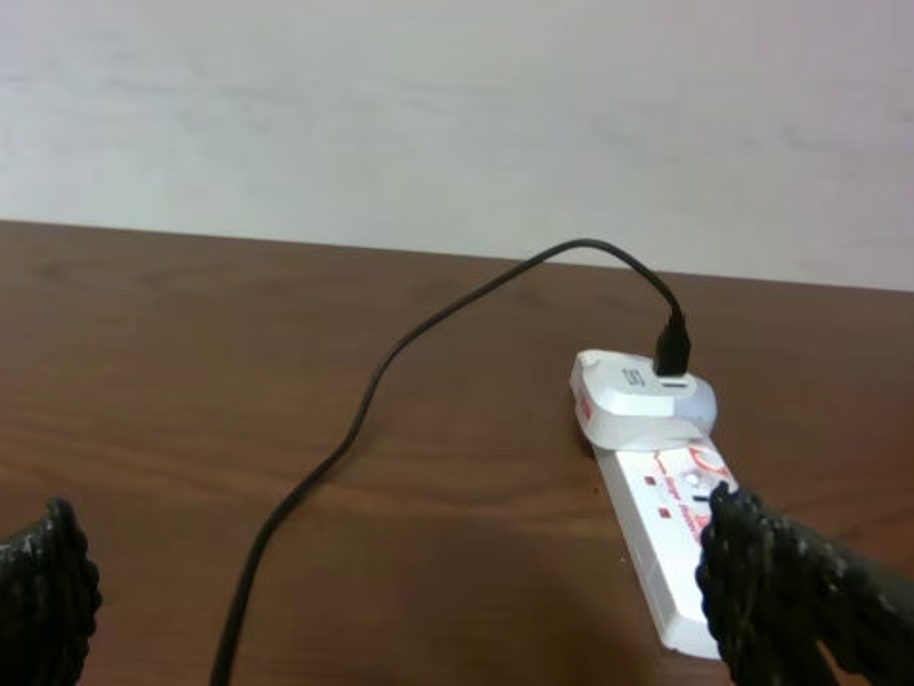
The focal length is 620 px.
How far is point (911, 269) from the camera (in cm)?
59.6
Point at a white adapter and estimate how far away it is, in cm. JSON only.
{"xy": [646, 416], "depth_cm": 32.4}
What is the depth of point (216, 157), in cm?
58.7
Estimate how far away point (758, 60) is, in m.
0.515
